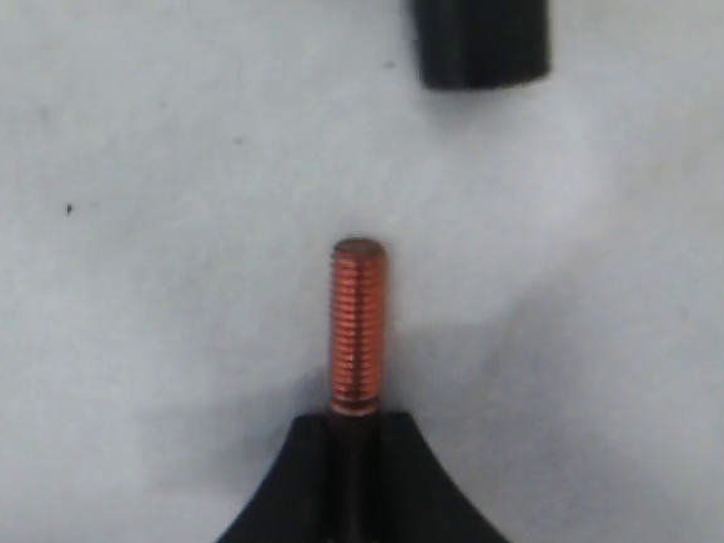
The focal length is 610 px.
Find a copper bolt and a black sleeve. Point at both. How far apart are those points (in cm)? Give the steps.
Copper bolt: pixel (357, 327), depth ≈ 10.1 cm
Black sleeve: pixel (481, 44), depth ≈ 7.9 cm
Difference in the image plane ≈ 4.1 cm
Depth difference = 10.1 - 7.9 = 2.2 cm
Total distance = √(difference in the image plane² + depth difference²) = √(4.1² + 2.2²) = 4.7 cm
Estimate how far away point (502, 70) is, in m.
0.080
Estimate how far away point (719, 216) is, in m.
0.104
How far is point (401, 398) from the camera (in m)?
0.122
